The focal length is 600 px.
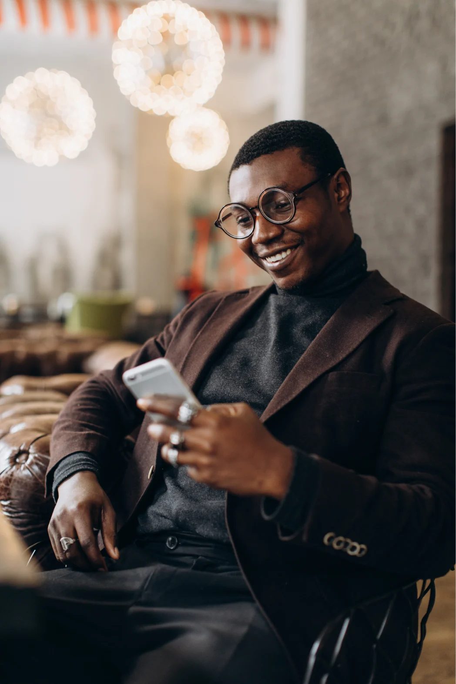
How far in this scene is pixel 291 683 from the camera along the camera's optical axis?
875mm

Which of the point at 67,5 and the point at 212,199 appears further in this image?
the point at 212,199

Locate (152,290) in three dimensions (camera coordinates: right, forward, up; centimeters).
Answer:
(-123, 988, 85)

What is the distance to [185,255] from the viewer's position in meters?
10.2

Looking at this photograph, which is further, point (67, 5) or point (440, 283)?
point (67, 5)

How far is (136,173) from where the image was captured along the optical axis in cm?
950

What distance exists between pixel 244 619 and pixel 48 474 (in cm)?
57

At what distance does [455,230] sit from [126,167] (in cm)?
695

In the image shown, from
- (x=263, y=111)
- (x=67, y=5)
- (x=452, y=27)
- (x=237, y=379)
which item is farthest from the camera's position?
(x=263, y=111)

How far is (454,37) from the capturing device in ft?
12.2

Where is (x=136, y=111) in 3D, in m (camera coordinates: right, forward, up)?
(-1.44, 9.43, 3.61)

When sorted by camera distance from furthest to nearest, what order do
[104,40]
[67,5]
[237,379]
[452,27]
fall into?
[104,40], [67,5], [452,27], [237,379]

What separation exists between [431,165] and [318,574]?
11.9 feet

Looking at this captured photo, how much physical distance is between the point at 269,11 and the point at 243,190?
7.24 metres

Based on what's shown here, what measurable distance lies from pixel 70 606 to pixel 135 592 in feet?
0.36

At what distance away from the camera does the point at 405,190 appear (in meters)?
4.27

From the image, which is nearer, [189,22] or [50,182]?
[189,22]

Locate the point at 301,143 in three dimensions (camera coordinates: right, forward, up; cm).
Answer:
(15, 124, 41)

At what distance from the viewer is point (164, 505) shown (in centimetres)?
118

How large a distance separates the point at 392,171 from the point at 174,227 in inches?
240

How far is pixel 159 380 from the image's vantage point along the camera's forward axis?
0.81m

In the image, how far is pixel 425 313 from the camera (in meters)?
1.15

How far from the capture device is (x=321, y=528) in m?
0.83
